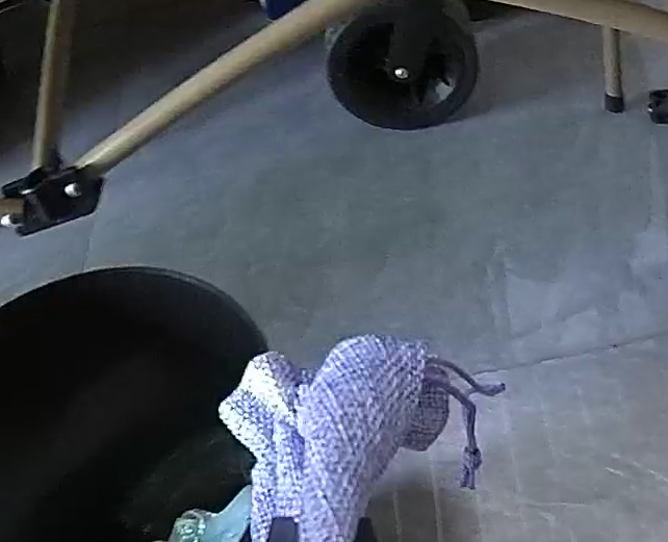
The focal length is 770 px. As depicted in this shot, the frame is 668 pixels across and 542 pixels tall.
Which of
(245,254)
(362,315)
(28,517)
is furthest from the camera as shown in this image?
(245,254)

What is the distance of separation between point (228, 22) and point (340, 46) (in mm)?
465

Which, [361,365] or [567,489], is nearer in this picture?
[361,365]

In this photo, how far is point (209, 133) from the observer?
965 mm

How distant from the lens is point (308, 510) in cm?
12.1

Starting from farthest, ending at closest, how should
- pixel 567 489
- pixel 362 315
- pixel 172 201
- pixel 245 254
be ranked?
pixel 172 201 > pixel 245 254 > pixel 362 315 > pixel 567 489

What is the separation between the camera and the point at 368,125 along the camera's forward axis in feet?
2.926

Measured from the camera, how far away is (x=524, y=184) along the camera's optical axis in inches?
30.04

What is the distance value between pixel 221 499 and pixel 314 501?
41.0cm

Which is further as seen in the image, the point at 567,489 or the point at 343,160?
the point at 343,160

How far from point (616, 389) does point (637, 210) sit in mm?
211

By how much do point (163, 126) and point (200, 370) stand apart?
0.133 meters

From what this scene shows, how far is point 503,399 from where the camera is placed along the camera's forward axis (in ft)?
1.943

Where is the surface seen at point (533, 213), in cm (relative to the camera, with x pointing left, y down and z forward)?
(-19.2, -5.7, 73.2)

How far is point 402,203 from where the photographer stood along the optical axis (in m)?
0.783

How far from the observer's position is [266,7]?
3.730 ft

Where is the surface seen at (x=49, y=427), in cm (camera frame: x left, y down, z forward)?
(16.4, 8.7, 41.8)

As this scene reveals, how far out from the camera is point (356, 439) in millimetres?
134

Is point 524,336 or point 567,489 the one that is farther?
point 524,336

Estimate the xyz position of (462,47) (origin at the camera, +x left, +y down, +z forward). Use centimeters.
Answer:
(-13.5, -23.8, 79.0)

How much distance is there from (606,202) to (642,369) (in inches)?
8.00

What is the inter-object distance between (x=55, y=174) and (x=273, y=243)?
1.394 feet

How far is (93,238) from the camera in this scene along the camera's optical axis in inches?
34.28
